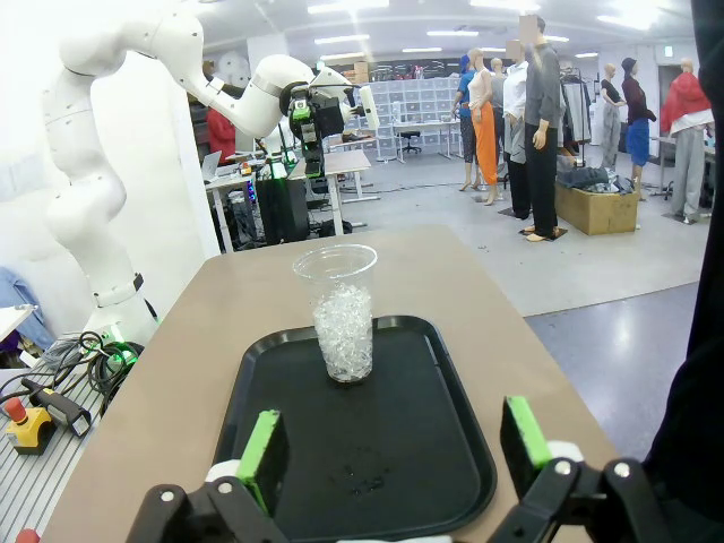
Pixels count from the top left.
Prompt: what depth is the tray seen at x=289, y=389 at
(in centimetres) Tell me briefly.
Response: The tray seen at x=289, y=389 has a depth from the camera of 47.3 centimetres.

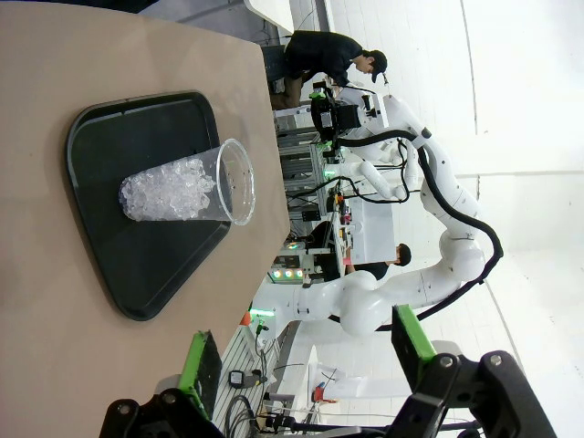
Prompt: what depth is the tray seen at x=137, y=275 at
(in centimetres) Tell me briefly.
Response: The tray seen at x=137, y=275 has a depth from the camera of 38.2 centimetres.

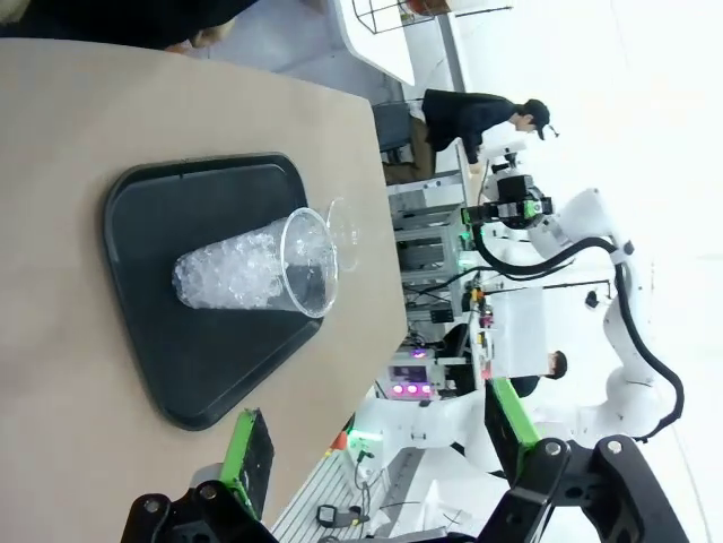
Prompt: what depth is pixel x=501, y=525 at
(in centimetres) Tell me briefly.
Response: Pixel x=501, y=525 has a depth from the camera of 7.5 centimetres.

